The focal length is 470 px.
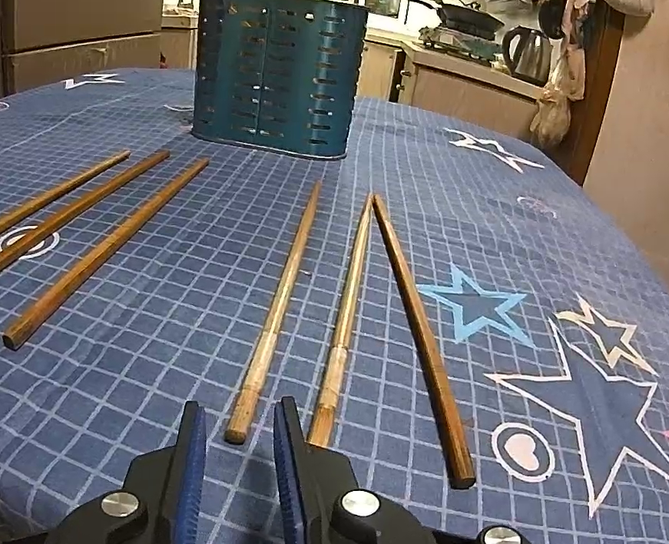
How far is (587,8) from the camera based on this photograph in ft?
3.710

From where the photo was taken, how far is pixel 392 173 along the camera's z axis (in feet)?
1.385

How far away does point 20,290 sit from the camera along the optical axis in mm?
182

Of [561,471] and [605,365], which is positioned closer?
[561,471]

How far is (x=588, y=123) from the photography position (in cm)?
127.6

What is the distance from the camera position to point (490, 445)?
163 mm

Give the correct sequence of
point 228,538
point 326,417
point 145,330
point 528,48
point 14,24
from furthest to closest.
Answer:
point 528,48, point 14,24, point 145,330, point 326,417, point 228,538

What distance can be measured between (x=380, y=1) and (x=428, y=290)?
3584 mm

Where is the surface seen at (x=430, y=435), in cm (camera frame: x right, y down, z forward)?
(3.7, 5.8, 16.3)

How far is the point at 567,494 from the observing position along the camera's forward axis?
147 millimetres

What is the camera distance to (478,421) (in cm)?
17.3

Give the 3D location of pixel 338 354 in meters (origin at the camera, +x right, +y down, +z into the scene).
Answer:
(0.002, 0.032, 0.182)

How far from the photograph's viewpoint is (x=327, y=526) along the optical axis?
3.02 inches

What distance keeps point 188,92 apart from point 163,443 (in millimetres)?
580

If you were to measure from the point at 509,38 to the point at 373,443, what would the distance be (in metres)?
1.797

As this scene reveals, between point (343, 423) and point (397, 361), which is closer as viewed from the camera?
point (343, 423)

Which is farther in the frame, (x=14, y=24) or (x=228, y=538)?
(x=14, y=24)

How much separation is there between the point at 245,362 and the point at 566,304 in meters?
0.203

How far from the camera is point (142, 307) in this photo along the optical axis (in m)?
0.191

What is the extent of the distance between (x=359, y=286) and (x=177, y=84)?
1.841 ft

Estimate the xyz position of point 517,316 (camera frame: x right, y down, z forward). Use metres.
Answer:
(0.102, 0.023, 0.247)

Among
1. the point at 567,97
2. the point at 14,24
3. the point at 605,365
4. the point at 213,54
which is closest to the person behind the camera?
the point at 605,365

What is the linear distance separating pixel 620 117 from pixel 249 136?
1.315m
